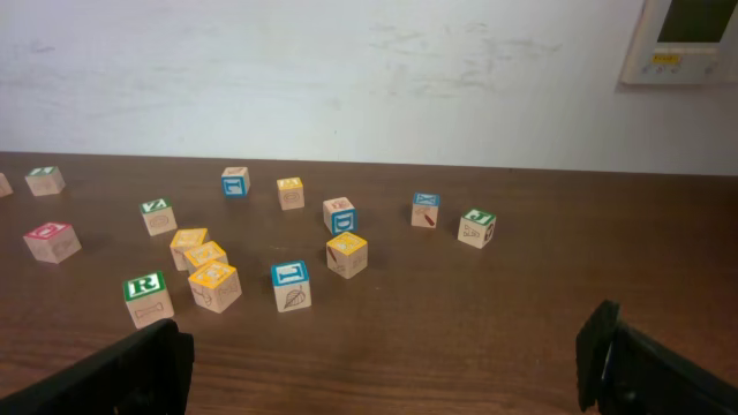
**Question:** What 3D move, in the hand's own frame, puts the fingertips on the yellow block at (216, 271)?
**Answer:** 5.4 in left / 4.8 in down / 8.2 in forward

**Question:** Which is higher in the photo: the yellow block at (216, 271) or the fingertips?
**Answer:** the yellow block at (216, 271)

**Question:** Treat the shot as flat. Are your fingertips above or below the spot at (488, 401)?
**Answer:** above

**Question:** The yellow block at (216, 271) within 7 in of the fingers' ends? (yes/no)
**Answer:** no

